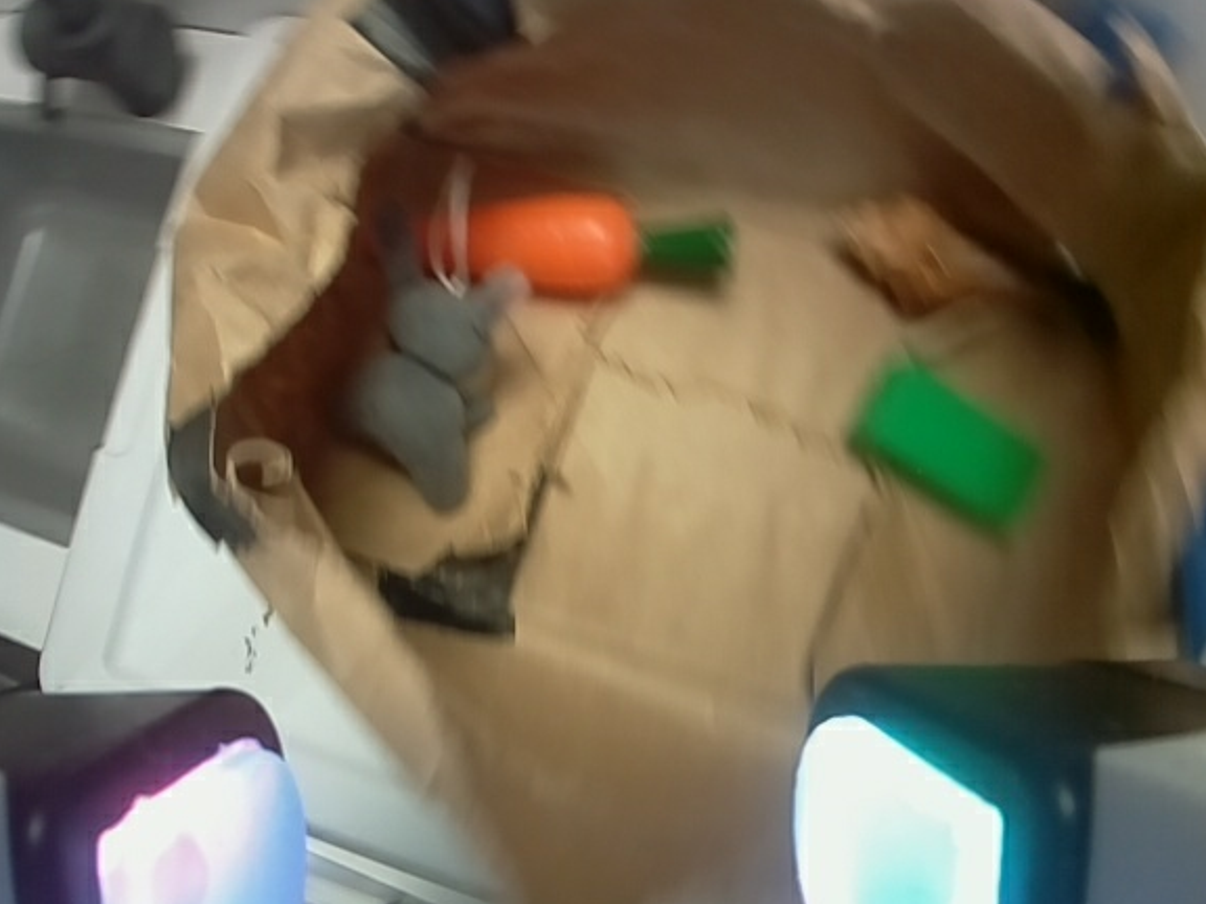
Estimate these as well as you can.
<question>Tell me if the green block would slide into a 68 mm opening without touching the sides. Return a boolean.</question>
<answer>true</answer>
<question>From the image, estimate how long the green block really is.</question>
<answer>about 62 mm</answer>
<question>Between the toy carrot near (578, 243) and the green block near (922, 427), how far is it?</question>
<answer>about 129 mm</answer>
